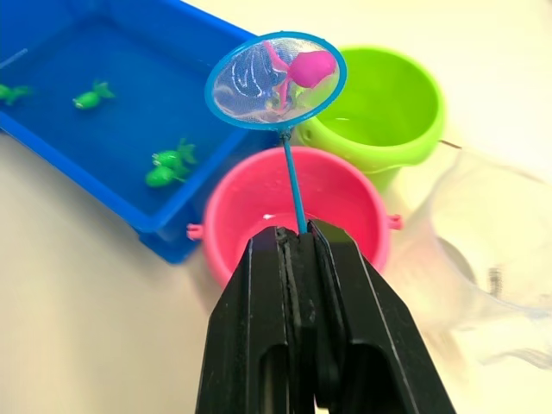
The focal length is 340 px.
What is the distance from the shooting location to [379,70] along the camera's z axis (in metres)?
0.274

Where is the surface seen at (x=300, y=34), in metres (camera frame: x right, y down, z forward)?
(0.013, -0.091, 0.181)

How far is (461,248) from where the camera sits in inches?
10.04

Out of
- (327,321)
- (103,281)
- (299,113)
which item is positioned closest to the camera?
(327,321)

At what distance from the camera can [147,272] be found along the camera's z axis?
0.258m

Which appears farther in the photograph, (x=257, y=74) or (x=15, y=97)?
(x=15, y=97)

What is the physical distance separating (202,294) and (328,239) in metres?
0.196

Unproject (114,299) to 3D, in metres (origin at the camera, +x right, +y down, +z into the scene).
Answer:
(-0.121, 0.071, 0.250)

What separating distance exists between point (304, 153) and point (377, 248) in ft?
0.244

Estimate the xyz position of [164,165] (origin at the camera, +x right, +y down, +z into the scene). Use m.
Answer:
(-0.095, -0.033, 0.285)

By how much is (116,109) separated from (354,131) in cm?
22.8

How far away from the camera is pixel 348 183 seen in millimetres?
219

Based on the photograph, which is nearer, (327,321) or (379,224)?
(327,321)

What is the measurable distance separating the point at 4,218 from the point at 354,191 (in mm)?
285

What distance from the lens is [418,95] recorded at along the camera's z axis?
259 millimetres

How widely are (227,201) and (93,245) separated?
130 millimetres

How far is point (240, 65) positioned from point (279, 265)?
152mm

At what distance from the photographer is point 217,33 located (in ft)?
1.009

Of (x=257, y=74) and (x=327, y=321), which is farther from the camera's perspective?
(x=257, y=74)

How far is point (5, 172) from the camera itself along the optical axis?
29.4 centimetres

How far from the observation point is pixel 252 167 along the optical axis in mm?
219

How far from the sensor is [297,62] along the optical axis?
18.1cm

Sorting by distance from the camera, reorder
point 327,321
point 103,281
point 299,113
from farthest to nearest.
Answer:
point 103,281 > point 299,113 > point 327,321
